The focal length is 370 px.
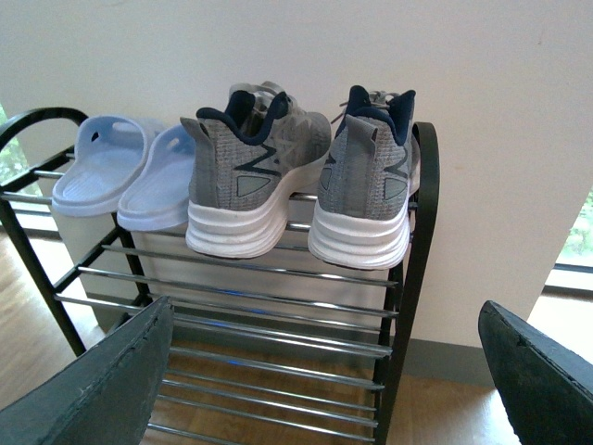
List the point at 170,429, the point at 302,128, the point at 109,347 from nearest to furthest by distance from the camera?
1. the point at 109,347
2. the point at 302,128
3. the point at 170,429

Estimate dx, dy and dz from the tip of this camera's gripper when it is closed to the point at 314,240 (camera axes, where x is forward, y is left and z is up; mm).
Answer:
(202, -7, 11)

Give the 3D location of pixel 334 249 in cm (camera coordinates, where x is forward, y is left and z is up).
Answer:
(29.4, -3.0, -1.8)

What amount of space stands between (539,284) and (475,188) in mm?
217

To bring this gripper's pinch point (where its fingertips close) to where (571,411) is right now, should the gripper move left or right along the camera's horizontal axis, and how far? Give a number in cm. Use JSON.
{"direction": "right", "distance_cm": 4.4}

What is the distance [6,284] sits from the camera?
3.474 feet

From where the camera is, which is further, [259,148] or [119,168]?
[119,168]

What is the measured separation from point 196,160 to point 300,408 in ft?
1.998

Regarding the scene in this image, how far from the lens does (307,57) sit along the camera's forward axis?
48.3 cm

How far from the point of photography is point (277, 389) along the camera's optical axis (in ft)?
2.595

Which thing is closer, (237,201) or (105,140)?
(237,201)

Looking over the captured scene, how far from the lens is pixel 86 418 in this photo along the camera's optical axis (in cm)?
6.4

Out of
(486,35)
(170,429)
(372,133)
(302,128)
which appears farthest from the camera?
(170,429)

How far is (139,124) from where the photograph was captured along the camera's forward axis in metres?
0.405

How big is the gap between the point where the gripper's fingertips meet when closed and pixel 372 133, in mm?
185

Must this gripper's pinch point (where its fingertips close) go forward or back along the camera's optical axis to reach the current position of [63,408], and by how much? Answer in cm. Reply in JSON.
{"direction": "back", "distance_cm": 4.0}

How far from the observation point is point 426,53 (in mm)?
457

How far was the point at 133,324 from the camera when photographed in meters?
0.083

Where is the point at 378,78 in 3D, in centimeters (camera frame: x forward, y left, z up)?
(48.1, -10.7, 19.4)

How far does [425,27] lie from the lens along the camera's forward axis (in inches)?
17.39

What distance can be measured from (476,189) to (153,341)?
54.6cm

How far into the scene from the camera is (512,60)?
44.5 cm

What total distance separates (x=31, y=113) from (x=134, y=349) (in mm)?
487

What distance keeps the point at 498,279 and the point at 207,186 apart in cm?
52.8

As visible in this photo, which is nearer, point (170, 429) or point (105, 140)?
point (105, 140)

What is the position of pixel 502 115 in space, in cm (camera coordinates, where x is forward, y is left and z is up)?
(48.0, -27.0, 14.6)

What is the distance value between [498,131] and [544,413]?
19.66 inches
